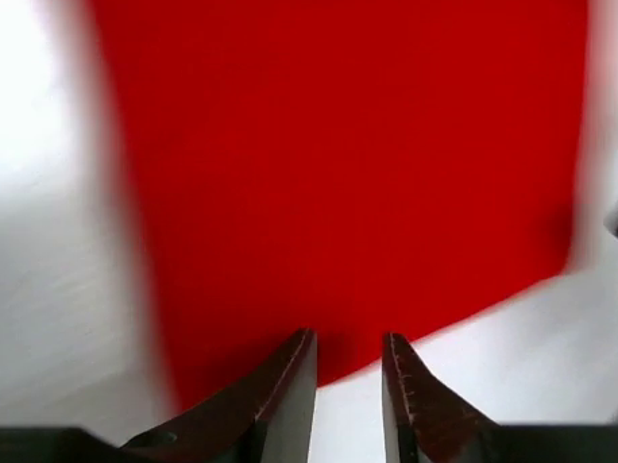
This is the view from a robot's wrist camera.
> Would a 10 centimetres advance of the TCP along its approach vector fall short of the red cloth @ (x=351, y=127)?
no
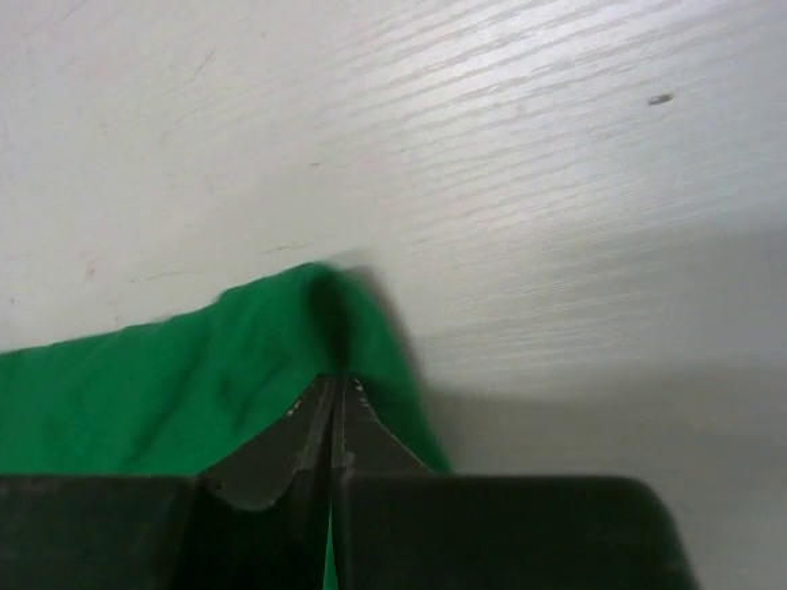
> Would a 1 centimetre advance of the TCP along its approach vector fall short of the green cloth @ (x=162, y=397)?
yes
